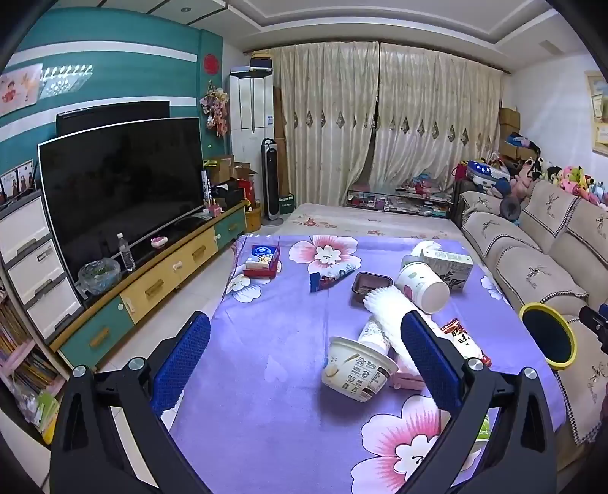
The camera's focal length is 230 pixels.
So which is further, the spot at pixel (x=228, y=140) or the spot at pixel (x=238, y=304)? The spot at pixel (x=228, y=140) is further.
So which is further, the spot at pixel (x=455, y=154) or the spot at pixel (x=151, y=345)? The spot at pixel (x=455, y=154) is further.
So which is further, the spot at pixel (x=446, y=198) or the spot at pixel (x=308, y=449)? The spot at pixel (x=446, y=198) is further.
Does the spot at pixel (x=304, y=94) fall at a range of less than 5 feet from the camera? no
